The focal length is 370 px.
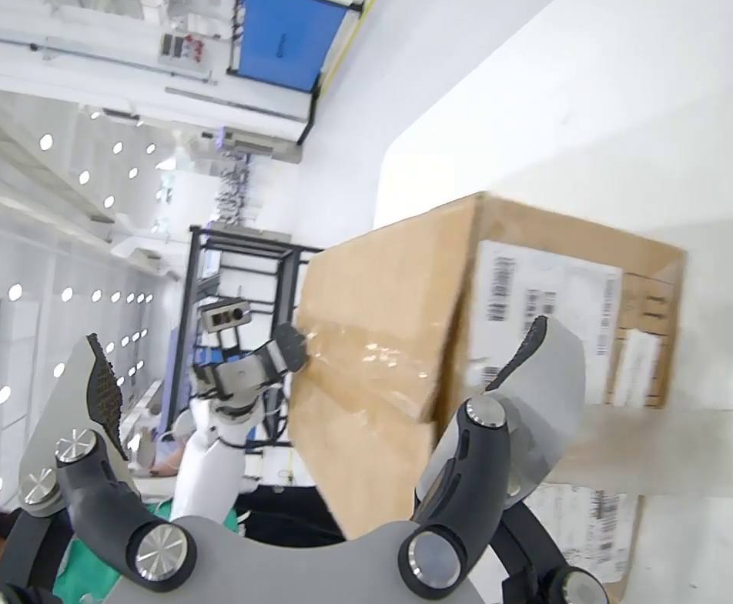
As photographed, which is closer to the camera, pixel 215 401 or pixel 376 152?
pixel 215 401

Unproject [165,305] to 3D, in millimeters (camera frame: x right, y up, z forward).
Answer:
(-3292, -83, 5721)

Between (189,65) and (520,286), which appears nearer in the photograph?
(520,286)

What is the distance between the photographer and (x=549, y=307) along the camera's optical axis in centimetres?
20.7

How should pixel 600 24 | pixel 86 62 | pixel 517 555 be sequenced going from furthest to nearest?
pixel 86 62 → pixel 600 24 → pixel 517 555

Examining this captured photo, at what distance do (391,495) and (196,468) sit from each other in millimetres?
428

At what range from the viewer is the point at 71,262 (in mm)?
4725

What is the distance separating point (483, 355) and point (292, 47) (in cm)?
464.5

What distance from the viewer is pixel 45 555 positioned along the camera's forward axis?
0.213 feet

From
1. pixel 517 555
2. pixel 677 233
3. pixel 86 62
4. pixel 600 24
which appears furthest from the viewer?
pixel 86 62

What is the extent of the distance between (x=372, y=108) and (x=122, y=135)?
4.230m

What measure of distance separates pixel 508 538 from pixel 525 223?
0.511ft

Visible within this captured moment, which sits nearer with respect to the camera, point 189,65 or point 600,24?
point 600,24

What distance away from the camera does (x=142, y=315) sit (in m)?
5.612

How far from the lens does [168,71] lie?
3.656 meters

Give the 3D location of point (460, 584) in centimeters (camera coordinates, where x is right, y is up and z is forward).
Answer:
(1.5, -4.5, 5.9)

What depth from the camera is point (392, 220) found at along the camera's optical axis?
0.648m

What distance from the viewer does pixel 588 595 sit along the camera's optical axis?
72 millimetres

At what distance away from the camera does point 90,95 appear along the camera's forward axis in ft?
10.905

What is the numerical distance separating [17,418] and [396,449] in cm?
551.7

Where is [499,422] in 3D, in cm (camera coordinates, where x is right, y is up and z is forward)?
(2.8, -2.6, 8.1)

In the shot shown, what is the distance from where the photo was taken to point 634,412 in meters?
0.231

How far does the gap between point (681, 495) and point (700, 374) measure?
0.245ft
